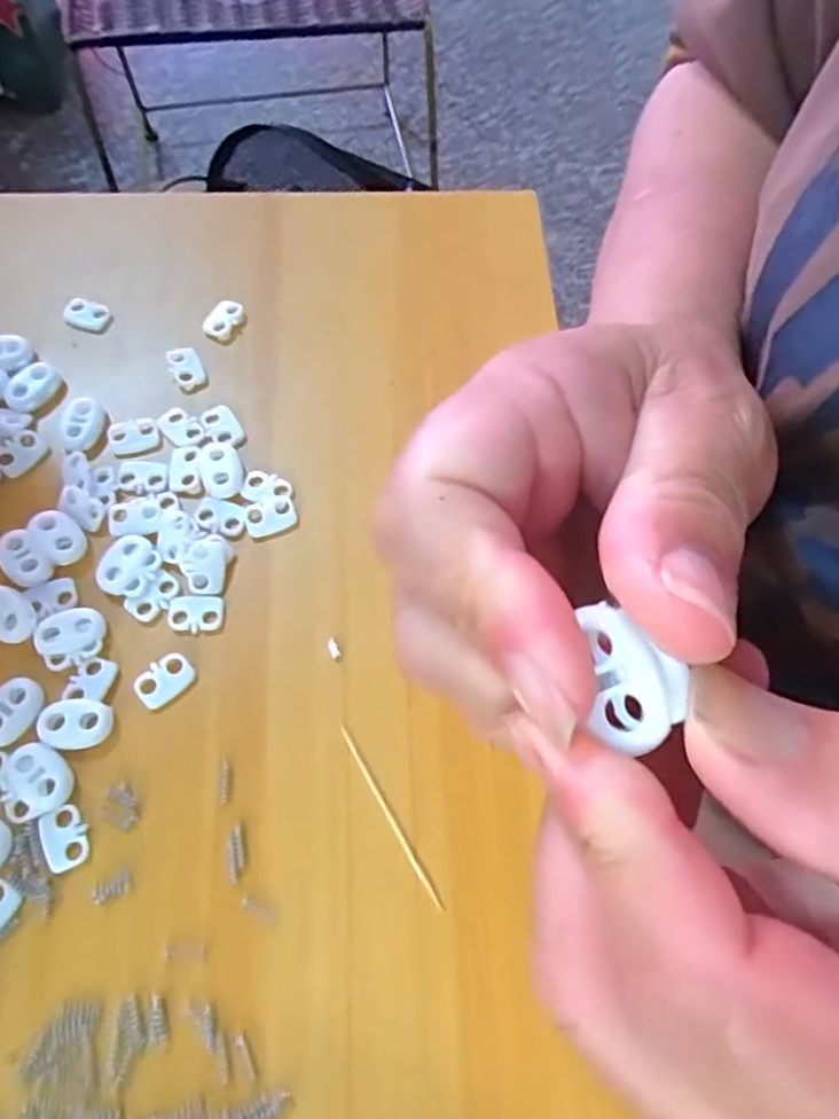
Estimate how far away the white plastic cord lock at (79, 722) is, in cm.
22.7
